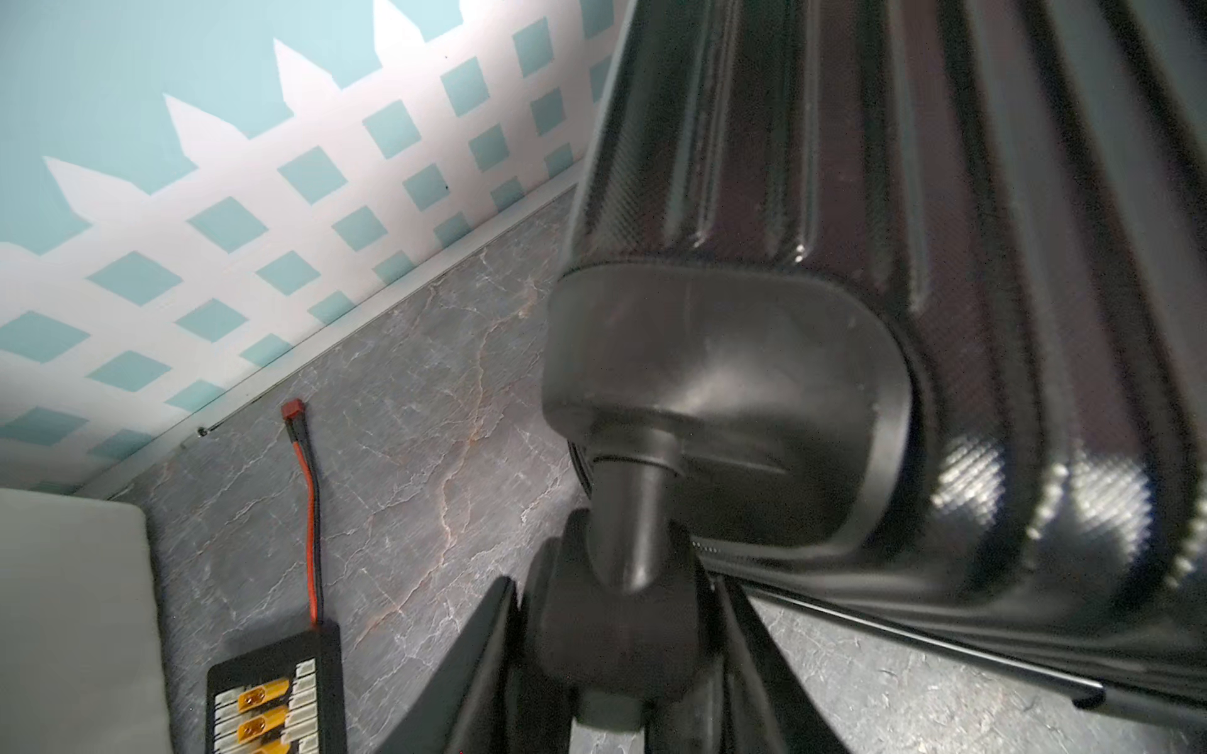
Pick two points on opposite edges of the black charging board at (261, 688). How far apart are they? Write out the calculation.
True span ≈ 7.5 cm
Endpoints: (207, 688), (342, 688)
Apparent span = 342 − 207 = 135 px
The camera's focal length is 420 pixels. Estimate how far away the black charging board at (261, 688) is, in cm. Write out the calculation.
Depth = focal length × true span / apparent span = 420 × 7.5 / 135 = 23.3 cm
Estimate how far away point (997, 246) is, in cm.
7.7
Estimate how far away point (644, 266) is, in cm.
8.3
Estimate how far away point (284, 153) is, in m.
0.27
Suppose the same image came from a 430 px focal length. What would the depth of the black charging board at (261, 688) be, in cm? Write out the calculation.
Depth = focal length × true span / apparent span = 430 × 7.5 / 135 = 23.9 cm
